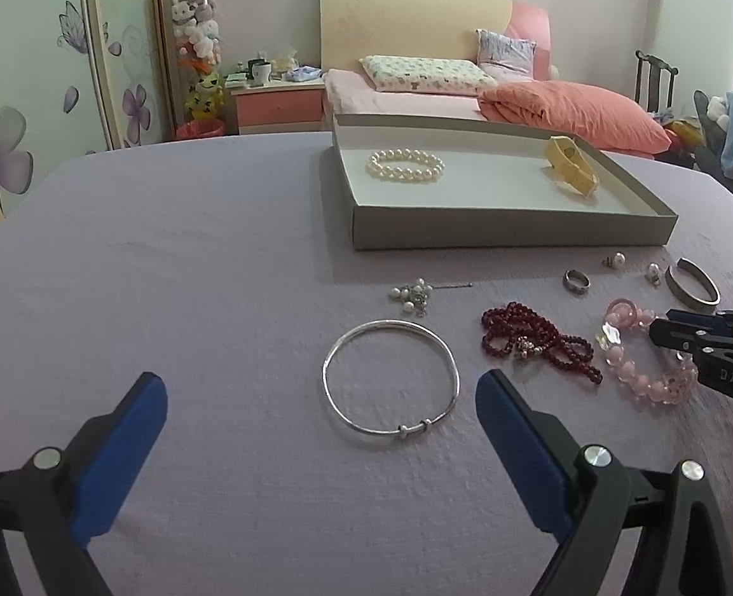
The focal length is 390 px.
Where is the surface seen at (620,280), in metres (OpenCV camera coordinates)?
(0.206, -0.010, 0.267)

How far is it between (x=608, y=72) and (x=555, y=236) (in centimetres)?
305.4

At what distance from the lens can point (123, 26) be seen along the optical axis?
1.09m

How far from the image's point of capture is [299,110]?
1.77m

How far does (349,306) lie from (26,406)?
0.20m

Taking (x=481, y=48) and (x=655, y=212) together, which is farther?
(x=481, y=48)

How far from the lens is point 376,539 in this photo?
13.5cm

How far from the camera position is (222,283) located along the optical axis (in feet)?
0.77

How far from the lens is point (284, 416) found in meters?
0.17

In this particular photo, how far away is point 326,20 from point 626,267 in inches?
81.51

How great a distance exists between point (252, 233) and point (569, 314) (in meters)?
0.23

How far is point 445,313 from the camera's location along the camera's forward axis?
23.0cm

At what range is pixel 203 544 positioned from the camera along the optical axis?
12.4cm

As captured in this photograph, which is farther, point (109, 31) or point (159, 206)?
point (109, 31)

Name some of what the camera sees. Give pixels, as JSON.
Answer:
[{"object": "silver bangle", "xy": [391, 380]}]

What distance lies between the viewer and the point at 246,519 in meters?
0.14

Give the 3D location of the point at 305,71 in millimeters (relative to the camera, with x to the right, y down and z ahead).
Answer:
(-297, -1184, 1784)

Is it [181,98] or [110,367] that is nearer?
[110,367]
